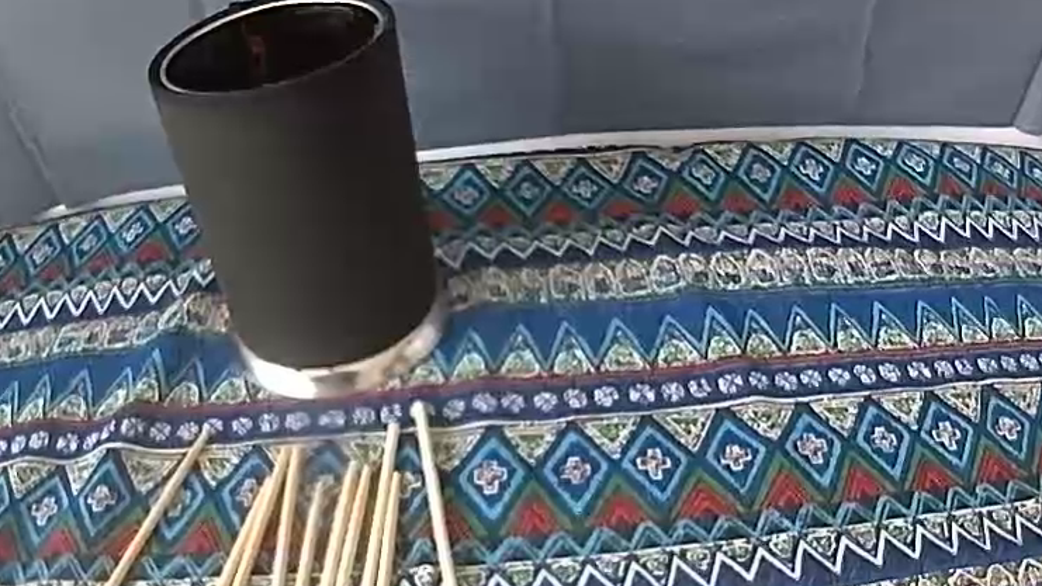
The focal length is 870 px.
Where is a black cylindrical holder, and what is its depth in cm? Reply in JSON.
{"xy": [281, 101], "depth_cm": 31.1}
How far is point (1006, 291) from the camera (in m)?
0.433
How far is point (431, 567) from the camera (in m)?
0.353
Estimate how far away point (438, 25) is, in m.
0.471
